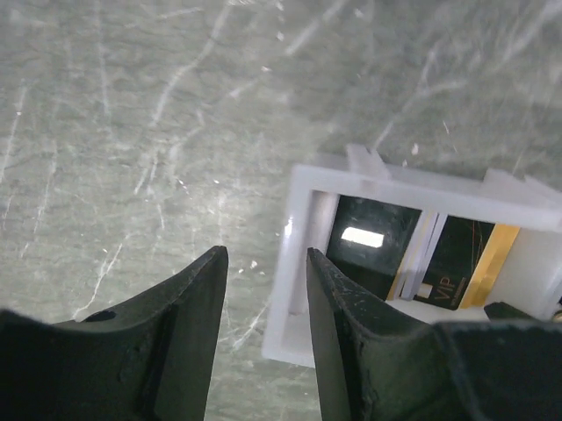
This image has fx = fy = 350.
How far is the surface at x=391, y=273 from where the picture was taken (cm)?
24.1
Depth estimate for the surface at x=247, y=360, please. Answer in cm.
31.5
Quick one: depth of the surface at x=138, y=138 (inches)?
9.6
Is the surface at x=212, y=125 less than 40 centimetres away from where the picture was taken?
yes
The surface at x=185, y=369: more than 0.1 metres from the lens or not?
no
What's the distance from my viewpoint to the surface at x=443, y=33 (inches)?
7.7
